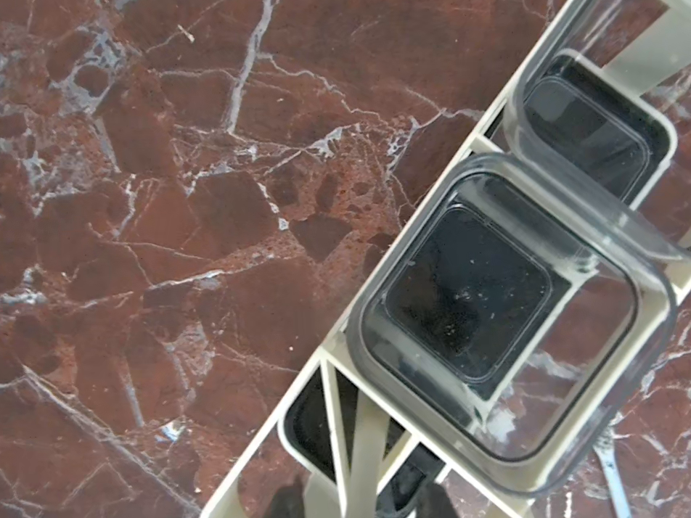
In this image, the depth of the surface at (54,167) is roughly 11.0 inches.
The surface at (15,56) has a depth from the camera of 11.0 inches.
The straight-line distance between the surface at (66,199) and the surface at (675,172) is 12.8 inches.
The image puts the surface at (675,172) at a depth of 9.3 inches.
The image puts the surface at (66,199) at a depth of 10.9 inches.
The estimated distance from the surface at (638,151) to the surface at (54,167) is 12.1 inches.
